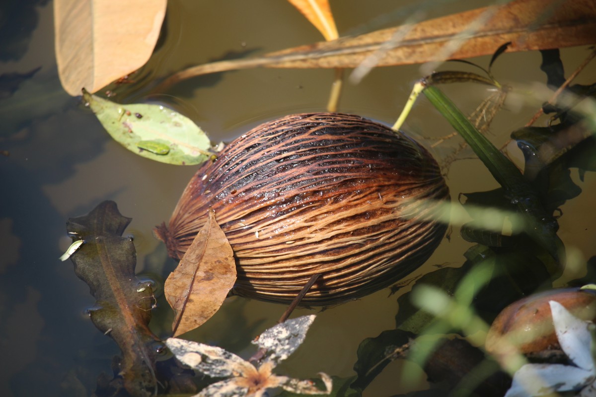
[INFO] viewer distance to the brown stick located at column 289, row 312: 19cm
[INFO] longest extent of the wet leaf located at column 152, row 131: 5cm
[INFO] estimated width of the wet leaf located at column 152, row 131: 2cm
